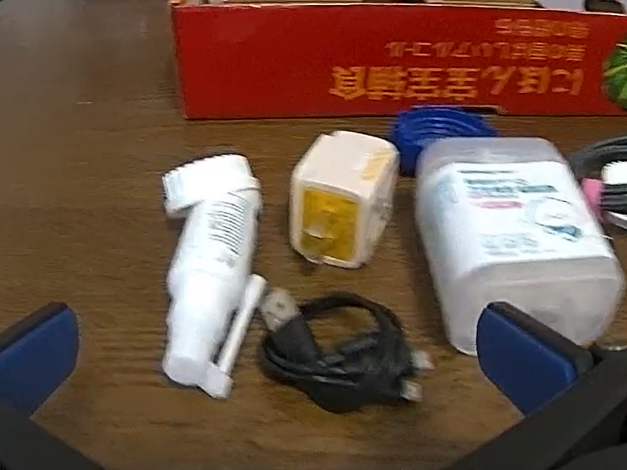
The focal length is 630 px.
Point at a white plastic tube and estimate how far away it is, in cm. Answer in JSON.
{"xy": [220, 189], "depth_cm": 25.3}
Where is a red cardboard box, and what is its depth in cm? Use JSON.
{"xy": [289, 23], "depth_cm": 33.1}
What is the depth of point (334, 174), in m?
0.243
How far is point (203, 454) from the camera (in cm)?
17.9
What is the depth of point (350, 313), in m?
0.232
